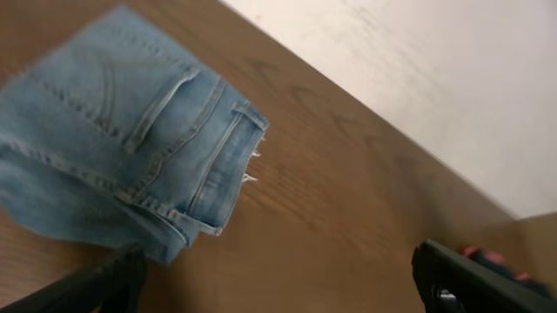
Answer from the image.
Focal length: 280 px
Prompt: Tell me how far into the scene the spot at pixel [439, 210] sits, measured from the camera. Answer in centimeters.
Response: 67.9 cm

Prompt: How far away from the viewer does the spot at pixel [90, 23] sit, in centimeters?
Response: 35.5 cm

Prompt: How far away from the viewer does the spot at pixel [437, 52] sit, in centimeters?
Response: 54.2 cm

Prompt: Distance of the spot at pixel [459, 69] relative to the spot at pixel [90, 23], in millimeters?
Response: 640 mm

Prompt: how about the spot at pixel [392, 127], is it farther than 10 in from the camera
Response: yes

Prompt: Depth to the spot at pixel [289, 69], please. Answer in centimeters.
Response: 56.3 cm

